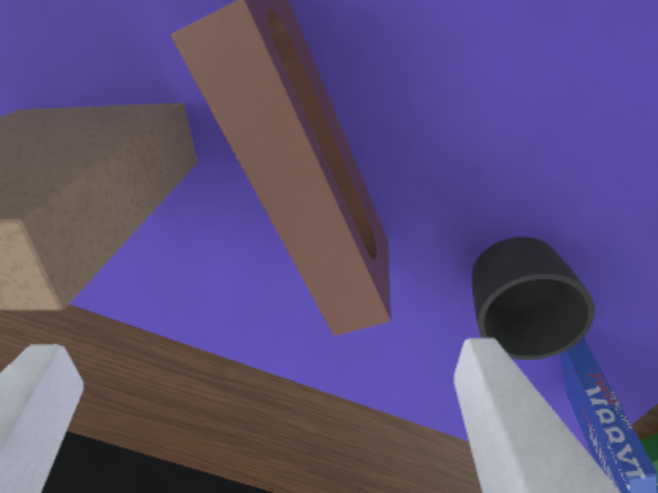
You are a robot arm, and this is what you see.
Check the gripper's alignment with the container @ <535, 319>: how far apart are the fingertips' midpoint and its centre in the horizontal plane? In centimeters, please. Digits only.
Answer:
13.0
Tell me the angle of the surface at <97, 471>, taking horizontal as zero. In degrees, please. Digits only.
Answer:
90
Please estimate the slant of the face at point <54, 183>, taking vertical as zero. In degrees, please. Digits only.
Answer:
0
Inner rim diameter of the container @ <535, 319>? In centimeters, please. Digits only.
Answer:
5.0
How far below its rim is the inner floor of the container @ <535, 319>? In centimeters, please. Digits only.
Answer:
3.5
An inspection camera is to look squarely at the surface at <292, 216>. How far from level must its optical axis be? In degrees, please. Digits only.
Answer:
90
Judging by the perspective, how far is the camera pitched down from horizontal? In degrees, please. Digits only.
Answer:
58
